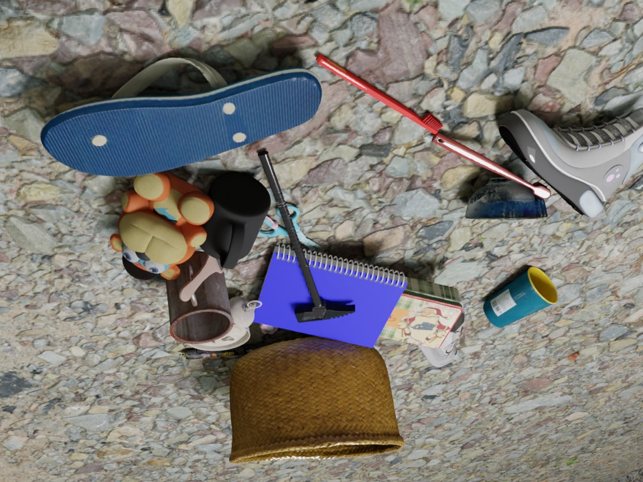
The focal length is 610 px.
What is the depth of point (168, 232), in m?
0.720
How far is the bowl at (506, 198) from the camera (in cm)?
89.1
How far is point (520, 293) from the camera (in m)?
1.124
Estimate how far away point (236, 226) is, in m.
0.740
